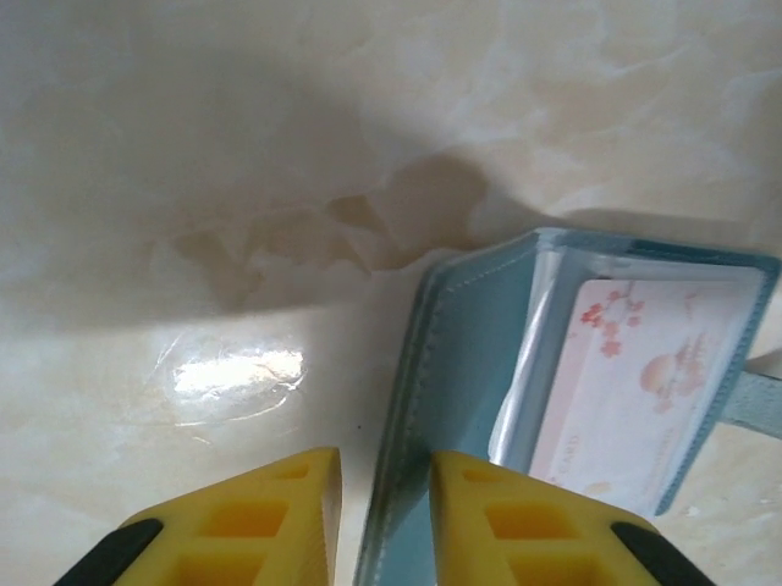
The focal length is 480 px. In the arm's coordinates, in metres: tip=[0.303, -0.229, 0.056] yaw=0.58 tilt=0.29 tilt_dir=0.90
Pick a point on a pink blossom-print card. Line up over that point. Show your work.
Pink blossom-print card: pixel (650, 344)
Going straight down, the gripper lands at: (381, 459)
Gap right in the image ≈ 0.085 m
Gap up in the image ≈ 0.004 m
Image right, in the arm's axes = (cos(yaw), sin(yaw)) = (cos(0.58), sin(0.58)) = (0.836, 0.548)
Image up, in the arm's axes = (-sin(yaw), cos(yaw)) = (-0.548, 0.836)
Move = gap right × image right + gap up × image up = 0.085 × (0.836, 0.548) + 0.004 × (-0.548, 0.836) = (0.069, 0.050) m
Target = tip + move = (0.303, -0.229) + (0.069, 0.050) = (0.372, -0.179) m
Length of the move = √(0.069² + 0.050²) = 0.085 m
Lined up already (within 0.02 m)? 0.085 ≥ 0.02, so no
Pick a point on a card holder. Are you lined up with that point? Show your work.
Card holder: pixel (493, 308)
Going straight down, the gripper lands at: (381, 459)
Gap right in the image ≈ 0.035 m
Gap up in the image ≈ 0.020 m
Image right, in the arm's axes = (cos(yaw), sin(yaw)) = (cos(0.58), sin(0.58)) = (0.836, 0.548)
Image up, in the arm's axes = (-sin(yaw), cos(yaw)) = (-0.548, 0.836)
Move = gap right × image right + gap up × image up = 0.035 × (0.836, 0.548) + 0.020 × (-0.548, 0.836) = (0.018, 0.036) m
Target = tip + move = (0.303, -0.229) + (0.018, 0.036) = (0.321, -0.193) m
Length of the move = √(0.018² + 0.036²) = 0.040 m
Lined up (within 0.02 m)? 0.040 ≥ 0.02, so no
